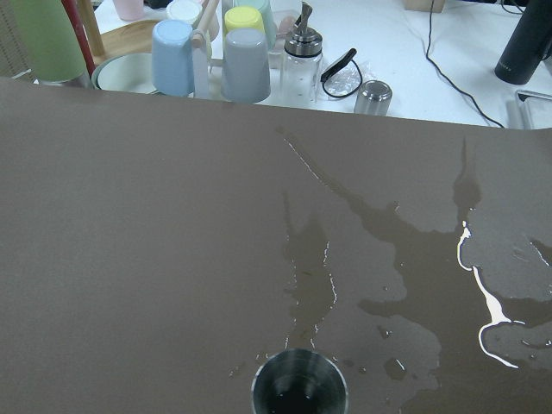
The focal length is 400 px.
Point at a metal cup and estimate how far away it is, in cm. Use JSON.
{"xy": [297, 379], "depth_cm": 22.5}
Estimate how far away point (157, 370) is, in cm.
31.0
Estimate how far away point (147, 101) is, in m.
0.528
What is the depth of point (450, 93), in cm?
77.2
